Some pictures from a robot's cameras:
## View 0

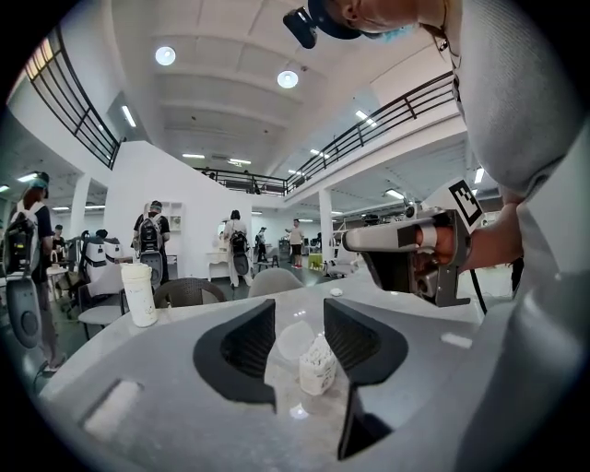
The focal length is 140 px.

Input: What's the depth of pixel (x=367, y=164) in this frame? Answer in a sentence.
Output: Pixel (x=367, y=164) has a depth from the camera of 8.3 feet.
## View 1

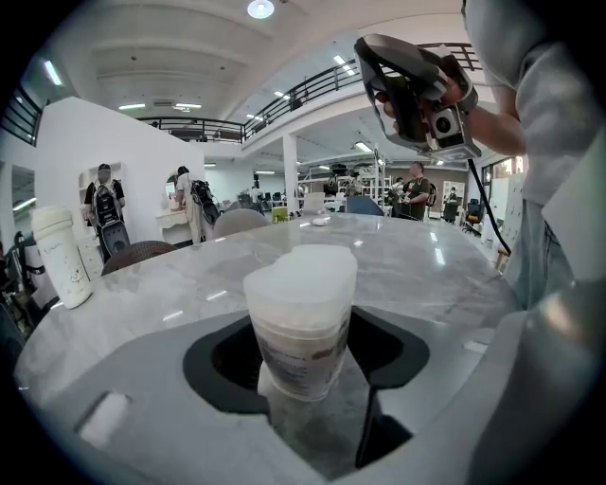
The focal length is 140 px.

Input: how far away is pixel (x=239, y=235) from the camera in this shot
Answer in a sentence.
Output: From where the picture was taken, pixel (x=239, y=235) is about 1.5 feet away.
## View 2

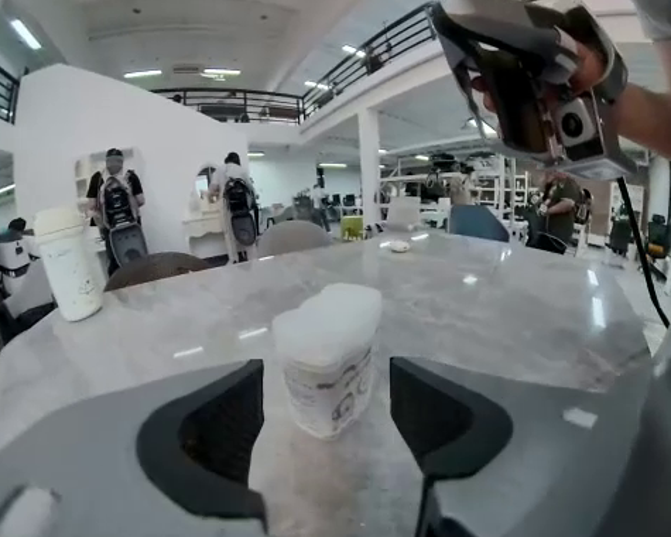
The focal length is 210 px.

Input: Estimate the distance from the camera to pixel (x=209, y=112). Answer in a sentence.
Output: In this image, the depth of pixel (x=209, y=112) is roughly 12.2 feet.
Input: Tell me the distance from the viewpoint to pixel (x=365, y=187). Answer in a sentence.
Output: The z-distance from the camera to pixel (x=365, y=187) is 11.2 feet.
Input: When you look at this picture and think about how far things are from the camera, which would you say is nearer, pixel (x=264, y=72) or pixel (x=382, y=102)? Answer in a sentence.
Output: In the depth comparison of pixel (x=264, y=72) and pixel (x=382, y=102), the closer one is pixel (x=382, y=102).
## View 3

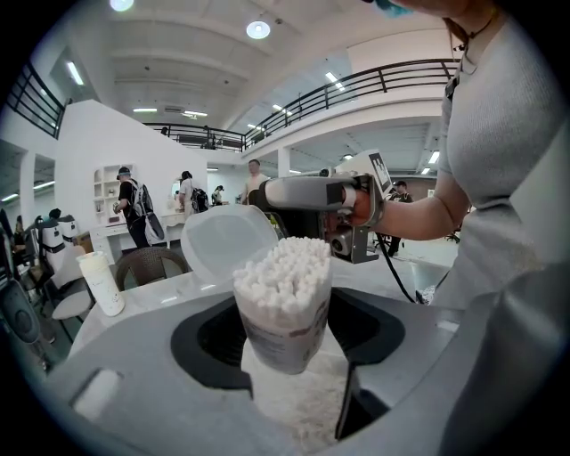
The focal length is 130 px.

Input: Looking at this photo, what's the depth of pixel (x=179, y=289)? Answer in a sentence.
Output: By my estimate, pixel (x=179, y=289) is 1.2 feet from the camera.
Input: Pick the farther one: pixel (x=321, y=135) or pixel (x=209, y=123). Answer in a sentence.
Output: In this photo, of pixel (x=321, y=135) and pixel (x=209, y=123), the more distant one is pixel (x=209, y=123).
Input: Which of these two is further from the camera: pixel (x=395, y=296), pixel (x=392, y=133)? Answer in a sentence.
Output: Of pixel (x=395, y=296) and pixel (x=392, y=133), the one sitting further away is pixel (x=392, y=133).
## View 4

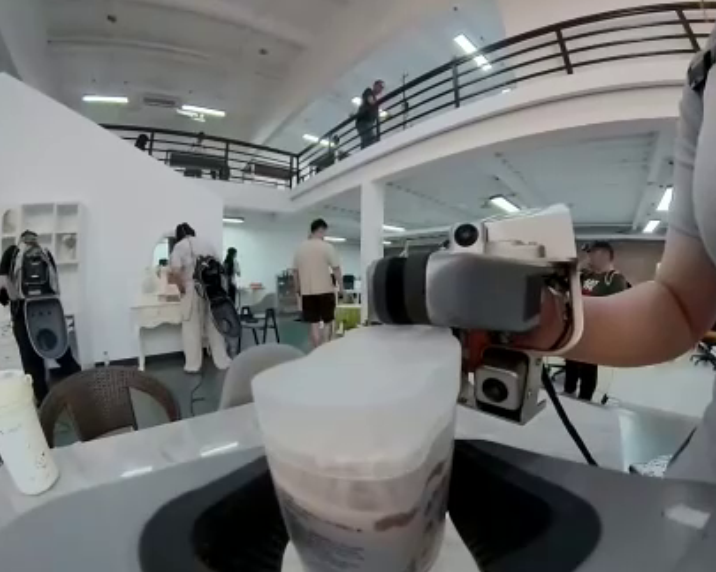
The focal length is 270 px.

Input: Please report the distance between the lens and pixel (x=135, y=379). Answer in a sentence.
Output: The camera sees pixel (x=135, y=379) at a depth of 2.9 feet.
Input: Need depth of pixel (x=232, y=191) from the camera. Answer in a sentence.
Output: Pixel (x=232, y=191) lies at roughly 15.1 feet from the camera.
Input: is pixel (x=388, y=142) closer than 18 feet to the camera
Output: yep
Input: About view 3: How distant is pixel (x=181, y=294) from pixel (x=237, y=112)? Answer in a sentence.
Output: The direct distance between pixel (x=237, y=112) and pixel (x=181, y=294) works out to 24.8 feet.
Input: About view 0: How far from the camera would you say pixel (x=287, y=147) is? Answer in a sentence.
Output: The z-distance from the camera to pixel (x=287, y=147) is 19.2 feet.
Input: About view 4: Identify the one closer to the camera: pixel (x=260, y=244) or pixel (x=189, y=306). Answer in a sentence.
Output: The nearer to the camera, of pixel (x=260, y=244) and pixel (x=189, y=306), is pixel (x=189, y=306).
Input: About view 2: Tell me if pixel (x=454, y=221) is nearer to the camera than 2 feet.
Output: nope
